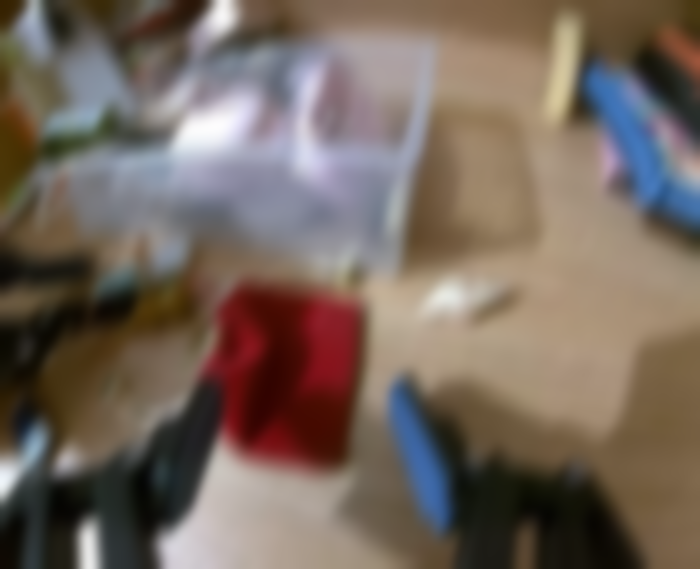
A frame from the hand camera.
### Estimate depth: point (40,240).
24.5 cm

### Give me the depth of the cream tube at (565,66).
21.6 cm

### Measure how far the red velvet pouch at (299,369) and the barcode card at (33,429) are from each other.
15.9 cm

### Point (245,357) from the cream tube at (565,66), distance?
32.3 cm

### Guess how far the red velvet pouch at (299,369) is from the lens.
14.3 cm

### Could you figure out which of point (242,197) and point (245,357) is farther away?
point (242,197)

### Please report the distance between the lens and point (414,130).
12.4 cm

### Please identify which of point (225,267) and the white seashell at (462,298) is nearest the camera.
the white seashell at (462,298)

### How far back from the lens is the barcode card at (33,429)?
12.4 cm

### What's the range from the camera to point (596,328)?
14.5 cm

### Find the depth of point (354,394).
14.0 cm

